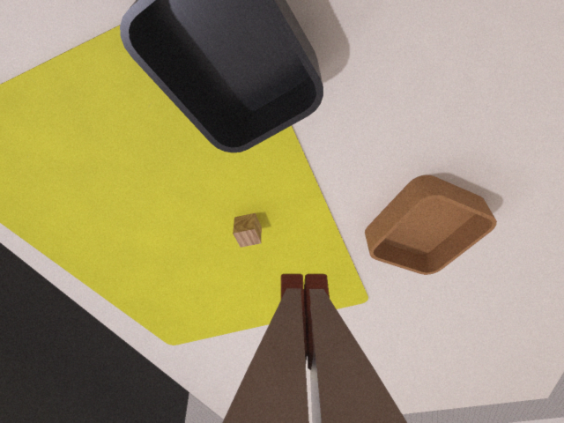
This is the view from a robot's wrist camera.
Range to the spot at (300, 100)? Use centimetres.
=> 31.9 centimetres
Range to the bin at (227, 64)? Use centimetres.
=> 32.4 centimetres
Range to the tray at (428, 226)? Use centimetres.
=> 47.9 centimetres
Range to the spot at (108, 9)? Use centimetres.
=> 29.7 centimetres
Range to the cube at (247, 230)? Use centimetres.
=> 43.9 centimetres
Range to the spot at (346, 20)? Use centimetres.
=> 30.7 centimetres
